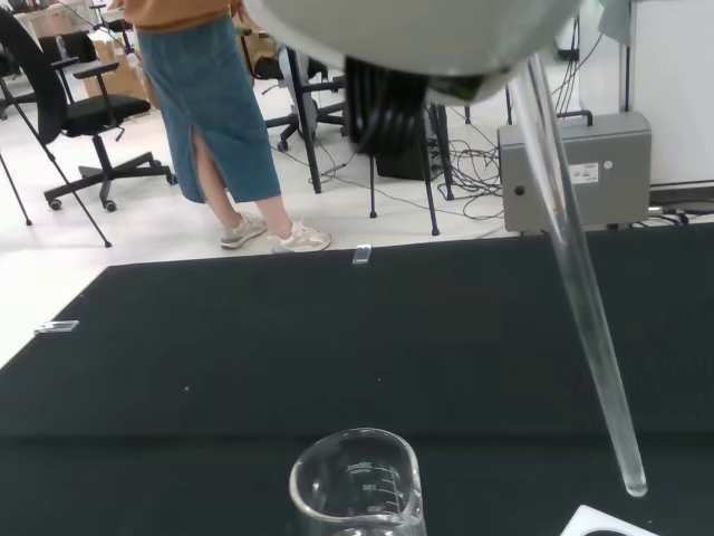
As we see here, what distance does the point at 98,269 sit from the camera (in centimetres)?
280.5

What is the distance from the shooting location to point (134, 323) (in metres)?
0.753

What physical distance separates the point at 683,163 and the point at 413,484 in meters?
2.363

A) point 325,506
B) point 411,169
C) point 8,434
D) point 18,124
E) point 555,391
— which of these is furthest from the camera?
point 18,124

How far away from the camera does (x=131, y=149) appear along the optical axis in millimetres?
4337

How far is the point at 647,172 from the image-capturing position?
214.0 cm

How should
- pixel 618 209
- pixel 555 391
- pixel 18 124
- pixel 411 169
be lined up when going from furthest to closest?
pixel 18 124 > pixel 411 169 > pixel 618 209 > pixel 555 391

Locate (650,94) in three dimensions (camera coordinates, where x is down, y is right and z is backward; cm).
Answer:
(-58.3, 96.8, -229.3)

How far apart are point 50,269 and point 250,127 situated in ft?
3.832

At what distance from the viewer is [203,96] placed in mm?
2284

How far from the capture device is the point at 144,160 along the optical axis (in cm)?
388.8

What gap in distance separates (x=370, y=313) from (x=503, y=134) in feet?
5.603

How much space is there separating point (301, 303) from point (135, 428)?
0.722 feet

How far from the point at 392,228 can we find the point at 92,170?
198.1 centimetres

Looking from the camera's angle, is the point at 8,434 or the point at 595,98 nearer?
the point at 8,434

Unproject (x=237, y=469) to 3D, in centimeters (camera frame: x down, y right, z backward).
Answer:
(15.2, -9.3, -51.8)

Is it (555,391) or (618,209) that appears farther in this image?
(618,209)

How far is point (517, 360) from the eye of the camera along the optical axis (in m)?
0.582

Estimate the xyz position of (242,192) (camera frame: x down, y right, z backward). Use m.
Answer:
(-0.273, -0.419, -2.425)

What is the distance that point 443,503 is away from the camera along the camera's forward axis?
17.98 inches

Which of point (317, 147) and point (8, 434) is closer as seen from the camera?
point (8, 434)

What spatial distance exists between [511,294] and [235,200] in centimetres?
190.1

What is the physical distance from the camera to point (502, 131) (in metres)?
2.297
